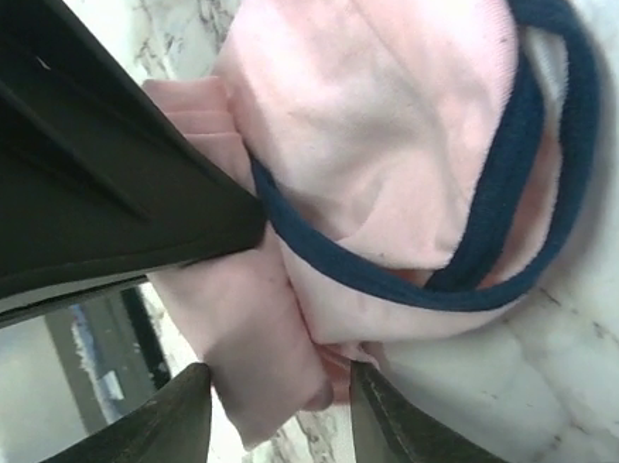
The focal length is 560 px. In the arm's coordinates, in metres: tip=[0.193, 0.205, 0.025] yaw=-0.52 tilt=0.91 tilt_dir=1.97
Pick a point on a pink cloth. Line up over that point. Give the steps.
Pink cloth: at (363, 78)
Going straight down, the gripper lands at: (280, 374)
Offset right in the image ~ 0.019 m
Offset up in the image ~ 0.074 m
Image right, in the arm's axes = (cos(yaw), sin(yaw)) = (cos(-0.52), sin(-0.52)) = (0.868, -0.497)
Image up, in the arm's axes = (-sin(yaw), cos(yaw)) = (0.497, 0.868)
Move = offset right * image right + offset up * image up = 0.019 * (0.868, -0.497) + 0.074 * (0.497, 0.868) = (0.053, 0.055) m
New position = tip + move = (0.193, 0.205) + (0.053, 0.055) = (0.246, 0.260) m
Length of the move = sqrt(0.053**2 + 0.055**2) = 0.076 m
Lined up already (within 0.02 m)? 0.076 >= 0.02, so no
